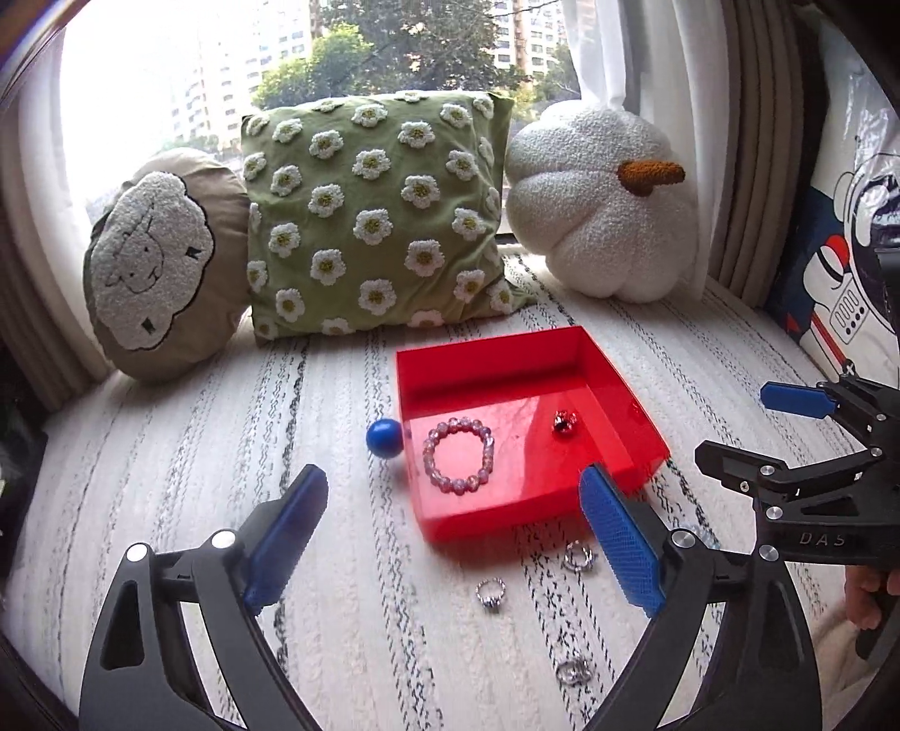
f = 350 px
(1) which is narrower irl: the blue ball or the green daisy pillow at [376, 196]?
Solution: blue ball
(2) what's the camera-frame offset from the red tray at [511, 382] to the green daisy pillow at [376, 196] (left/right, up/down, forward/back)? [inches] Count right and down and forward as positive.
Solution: [-6.1, -8.9, 0.2]
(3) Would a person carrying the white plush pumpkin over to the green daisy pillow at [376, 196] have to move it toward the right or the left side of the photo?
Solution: left
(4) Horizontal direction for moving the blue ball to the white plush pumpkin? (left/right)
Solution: right
